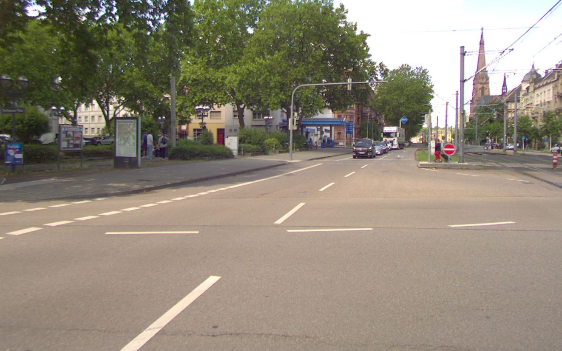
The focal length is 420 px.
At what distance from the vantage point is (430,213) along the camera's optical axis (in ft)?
29.5

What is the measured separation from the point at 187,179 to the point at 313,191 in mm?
5534

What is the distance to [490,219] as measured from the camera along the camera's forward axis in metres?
9.05

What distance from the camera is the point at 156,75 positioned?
5950 cm

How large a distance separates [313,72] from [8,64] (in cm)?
3463

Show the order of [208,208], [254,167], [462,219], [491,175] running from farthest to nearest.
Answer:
1. [254,167]
2. [491,175]
3. [208,208]
4. [462,219]

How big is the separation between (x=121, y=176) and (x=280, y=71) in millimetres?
38244

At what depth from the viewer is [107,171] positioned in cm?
1756

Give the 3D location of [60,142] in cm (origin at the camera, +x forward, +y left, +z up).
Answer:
(1819, 977, 140)

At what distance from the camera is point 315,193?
39.8ft

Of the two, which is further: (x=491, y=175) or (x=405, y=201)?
(x=491, y=175)

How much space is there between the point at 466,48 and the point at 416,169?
11.0m

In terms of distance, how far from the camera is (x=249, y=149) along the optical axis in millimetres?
35725

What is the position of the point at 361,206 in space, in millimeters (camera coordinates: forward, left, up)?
(9811, -1828, -675)

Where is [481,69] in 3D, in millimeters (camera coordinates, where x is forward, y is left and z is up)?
(27227, -12766, 6571)

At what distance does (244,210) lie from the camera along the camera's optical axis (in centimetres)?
902

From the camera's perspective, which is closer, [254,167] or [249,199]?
[249,199]

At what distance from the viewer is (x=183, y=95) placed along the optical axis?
56684 millimetres

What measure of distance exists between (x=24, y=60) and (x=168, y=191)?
3727 cm

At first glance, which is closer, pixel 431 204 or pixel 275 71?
pixel 431 204

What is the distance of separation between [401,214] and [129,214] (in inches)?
216

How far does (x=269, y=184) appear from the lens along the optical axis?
50.5 feet

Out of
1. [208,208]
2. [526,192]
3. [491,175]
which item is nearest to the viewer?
[208,208]
